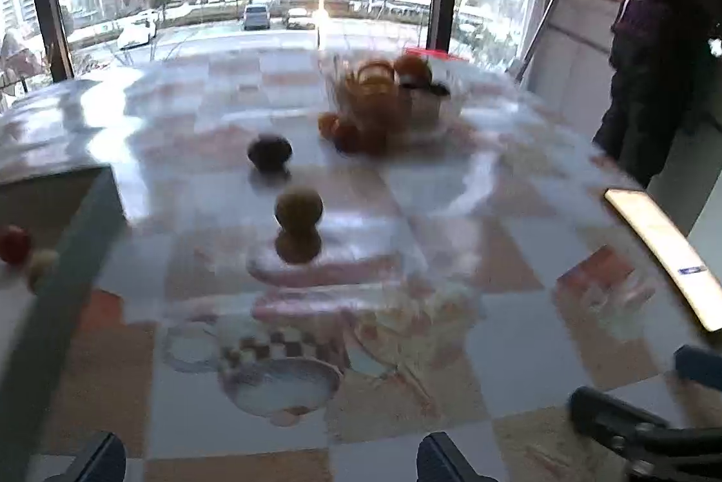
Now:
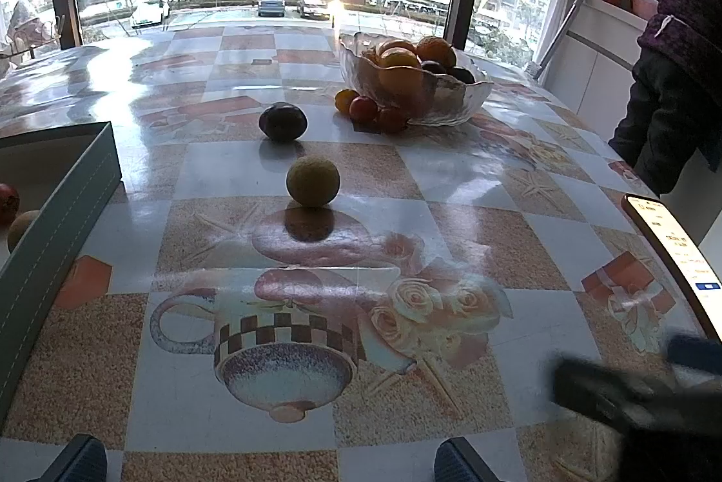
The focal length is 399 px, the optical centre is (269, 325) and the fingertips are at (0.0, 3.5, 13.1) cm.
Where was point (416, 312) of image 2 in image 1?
[396, 323]
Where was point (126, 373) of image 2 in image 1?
[142, 392]
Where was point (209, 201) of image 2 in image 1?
[207, 232]
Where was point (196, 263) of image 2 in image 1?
[198, 291]
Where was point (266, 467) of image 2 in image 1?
[268, 465]
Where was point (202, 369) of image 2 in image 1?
[208, 384]
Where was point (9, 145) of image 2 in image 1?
[15, 187]
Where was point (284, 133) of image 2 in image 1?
[271, 162]
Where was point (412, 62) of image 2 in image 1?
[389, 83]
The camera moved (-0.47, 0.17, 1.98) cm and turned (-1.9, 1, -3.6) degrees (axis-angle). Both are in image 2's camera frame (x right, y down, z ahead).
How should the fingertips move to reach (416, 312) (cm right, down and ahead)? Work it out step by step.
Match in image 1: (396, 323)
Lens distortion: too large to triangulate
Estimated depth ≈ 14.6 cm
Right of the camera ≈ 5.7 cm
Down from the camera ≈ -0.5 cm
From the fingertips = (right, down, depth) - fingertips = (5.7, -0.5, 14.6) - (0.0, 3.5, 13.1) = (5.7, -4.0, 1.5) cm
Between the fingers? no
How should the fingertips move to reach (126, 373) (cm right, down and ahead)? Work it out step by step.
Match in image 1: (142, 392)
Lens distortion: small
With the camera's turn undone = (142, 392) rotated by (1.9, -1, 3.6) degrees = (131, 371)
Disparity in x = 131 - 126 = 5 px, too small to triangulate
Estimated depth ≈ 13.0 cm
Right of the camera ≈ -4.9 cm
Down from the camera ≈ 1.7 cm
From the fingertips = (right, down, depth) - fingertips = (-4.9, 1.7, 13.0) - (0.0, 3.5, 13.1) = (-4.9, -1.8, -0.1) cm
Between the fingers? maybe
